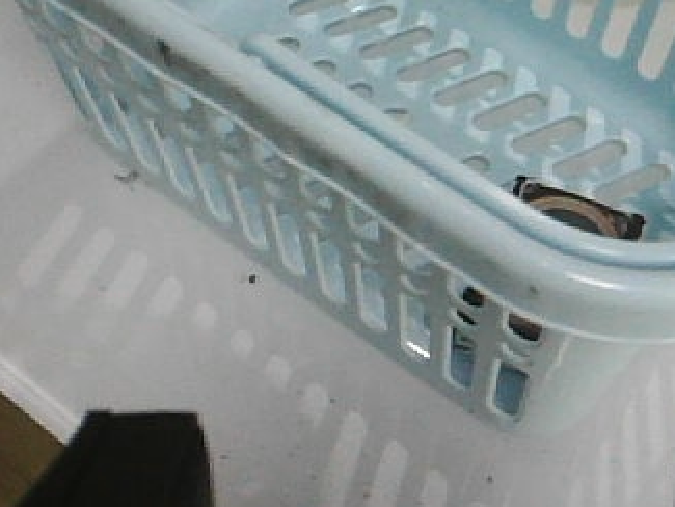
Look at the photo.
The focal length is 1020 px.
distance camera the spot at (532,248)
(Unit: centimeters) Just the number.
Answer: 21.7
closer to camera: the spot at (636,271) or the spot at (414,404)?
Answer: spot at (636,271)
I want to know how far the spot at (343,447) is from the camera. (Unit: centimeters) Just the number.
Answer: 39.3
Does the gap between the lens and the spot at (532,148) exceed 90 cm?
Answer: No.
